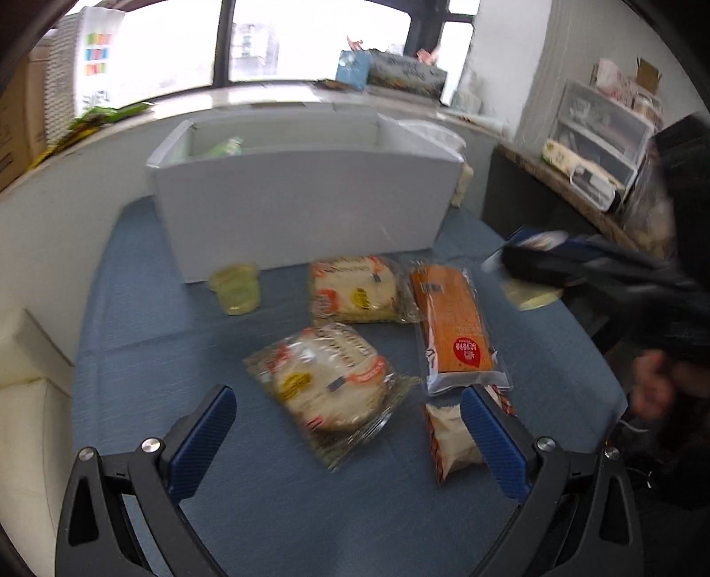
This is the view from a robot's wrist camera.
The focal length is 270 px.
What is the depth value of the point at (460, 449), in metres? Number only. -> 0.151
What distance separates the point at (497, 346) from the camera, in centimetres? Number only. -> 23.5
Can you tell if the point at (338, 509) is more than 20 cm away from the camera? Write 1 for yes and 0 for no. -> 0
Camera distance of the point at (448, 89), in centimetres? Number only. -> 70.1
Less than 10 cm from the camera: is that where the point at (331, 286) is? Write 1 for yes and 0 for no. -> 0
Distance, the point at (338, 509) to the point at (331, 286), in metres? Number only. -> 0.174
